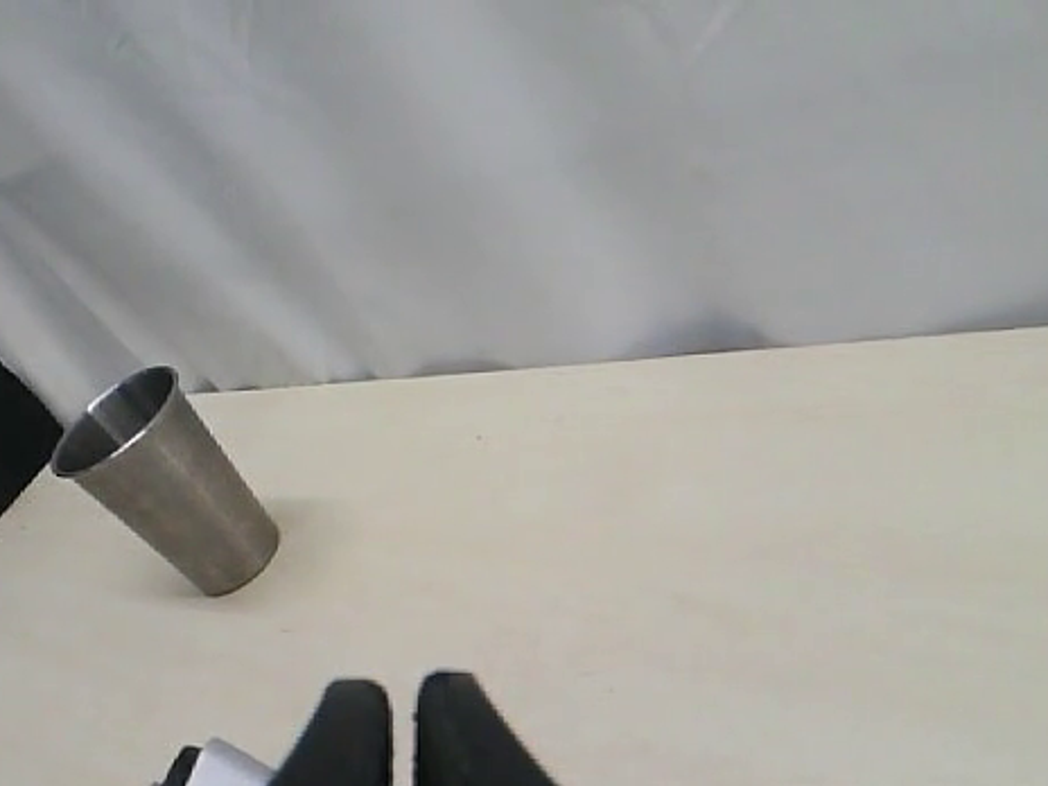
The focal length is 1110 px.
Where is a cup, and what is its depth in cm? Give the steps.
Pixel: (141, 450)
Endpoints: (93, 402), (267, 560)
Size in pixels = sqrt((267 - 93)**2 + (560 - 402)**2) = 235 px
Physical size ~ 14.1 cm
Distance from the camera = focal length * physical size / size in pixels = 1110 * 14.1 / 235 = 66.6 cm
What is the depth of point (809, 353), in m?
0.549
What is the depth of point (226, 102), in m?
0.642
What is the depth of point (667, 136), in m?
0.516
